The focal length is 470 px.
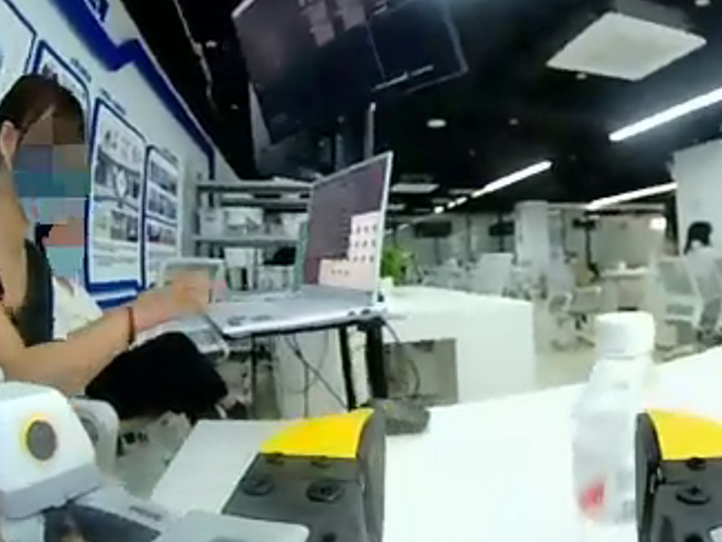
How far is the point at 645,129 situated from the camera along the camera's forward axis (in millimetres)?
4341

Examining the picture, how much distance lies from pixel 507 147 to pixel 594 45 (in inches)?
86.87

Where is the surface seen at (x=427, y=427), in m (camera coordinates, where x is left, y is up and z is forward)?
(-0.077, -0.204, 0.589)

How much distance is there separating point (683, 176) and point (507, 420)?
5.067 meters

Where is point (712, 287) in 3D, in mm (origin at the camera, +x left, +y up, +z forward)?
(-2347, -184, 2574)

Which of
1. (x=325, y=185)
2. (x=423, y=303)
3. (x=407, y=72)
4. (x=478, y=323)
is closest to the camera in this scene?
(x=407, y=72)

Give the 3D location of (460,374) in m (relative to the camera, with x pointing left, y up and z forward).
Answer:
(-0.431, -0.469, 2.062)

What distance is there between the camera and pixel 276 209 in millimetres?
5132

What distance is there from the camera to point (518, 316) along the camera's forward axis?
6.872 feet

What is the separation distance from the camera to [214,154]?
5570 millimetres

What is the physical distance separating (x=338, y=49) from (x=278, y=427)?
64.8 cm

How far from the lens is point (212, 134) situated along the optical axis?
5.302 metres

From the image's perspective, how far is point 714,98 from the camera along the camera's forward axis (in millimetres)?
3385

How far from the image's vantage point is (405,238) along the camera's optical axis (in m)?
5.382

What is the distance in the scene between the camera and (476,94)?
14.677 feet

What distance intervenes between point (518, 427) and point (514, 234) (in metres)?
4.679

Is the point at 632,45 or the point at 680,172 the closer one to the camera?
the point at 632,45

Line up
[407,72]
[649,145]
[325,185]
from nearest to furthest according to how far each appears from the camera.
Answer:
[407,72] → [325,185] → [649,145]

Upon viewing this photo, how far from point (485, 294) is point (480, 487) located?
8.103ft

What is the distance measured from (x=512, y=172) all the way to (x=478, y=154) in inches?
17.42

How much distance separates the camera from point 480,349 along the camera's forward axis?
2071 millimetres

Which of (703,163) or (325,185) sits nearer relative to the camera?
(325,185)

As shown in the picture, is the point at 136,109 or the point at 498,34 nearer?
the point at 136,109
